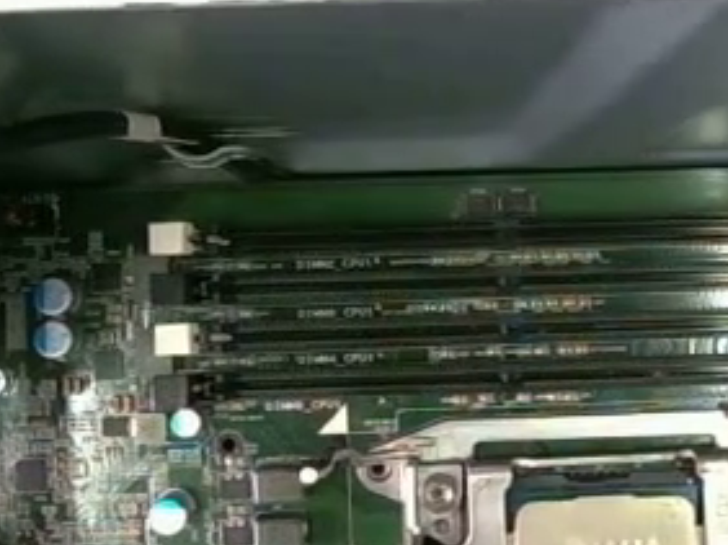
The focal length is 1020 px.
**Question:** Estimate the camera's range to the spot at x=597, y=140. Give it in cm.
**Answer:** The camera is 19.5 cm from the spot at x=597, y=140.

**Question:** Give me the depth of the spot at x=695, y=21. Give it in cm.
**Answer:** Around 12.1 cm.

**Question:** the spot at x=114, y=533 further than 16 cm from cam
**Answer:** Yep.

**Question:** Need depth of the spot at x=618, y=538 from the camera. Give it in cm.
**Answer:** Around 21.2 cm.

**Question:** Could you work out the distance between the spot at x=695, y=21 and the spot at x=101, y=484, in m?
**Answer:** About 0.155 m, straight-line.

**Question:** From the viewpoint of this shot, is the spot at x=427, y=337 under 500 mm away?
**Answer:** Yep.

